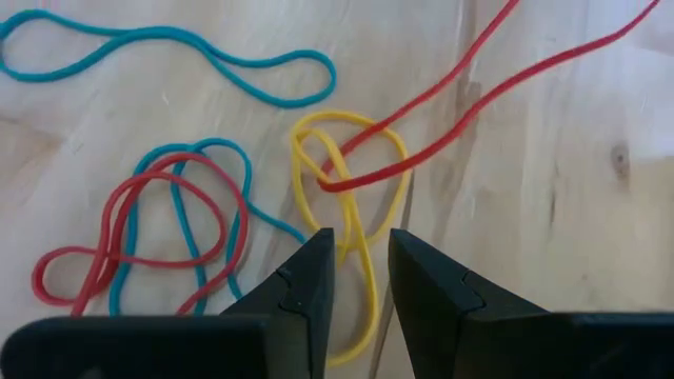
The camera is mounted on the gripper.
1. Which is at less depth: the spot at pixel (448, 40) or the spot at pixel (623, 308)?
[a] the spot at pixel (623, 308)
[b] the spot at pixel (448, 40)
[a]
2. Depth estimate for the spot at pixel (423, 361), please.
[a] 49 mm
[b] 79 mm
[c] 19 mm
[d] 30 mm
[b]
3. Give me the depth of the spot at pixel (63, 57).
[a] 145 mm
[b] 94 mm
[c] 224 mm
[a]
